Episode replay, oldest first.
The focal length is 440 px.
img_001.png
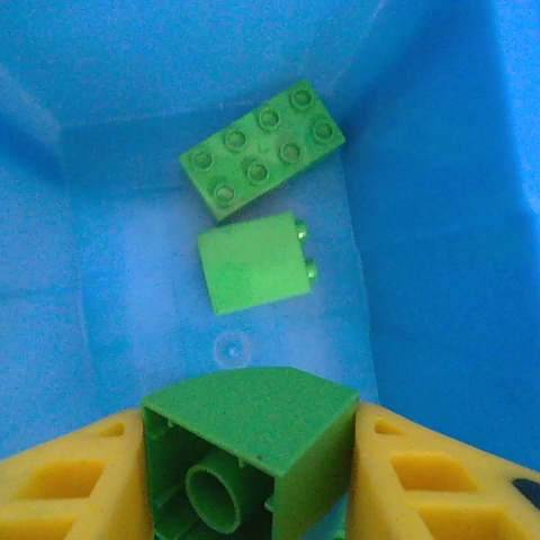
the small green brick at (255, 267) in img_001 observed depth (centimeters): 16.7
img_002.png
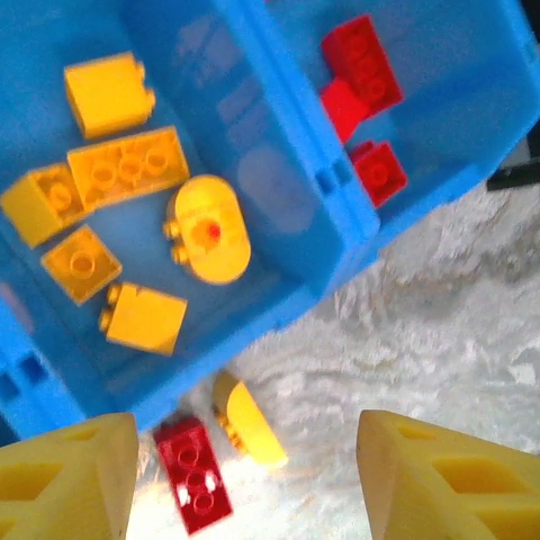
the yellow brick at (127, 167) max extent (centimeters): 6.5
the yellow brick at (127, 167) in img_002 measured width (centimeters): 3.4
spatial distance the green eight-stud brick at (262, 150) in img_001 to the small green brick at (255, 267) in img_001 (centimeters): 5.0
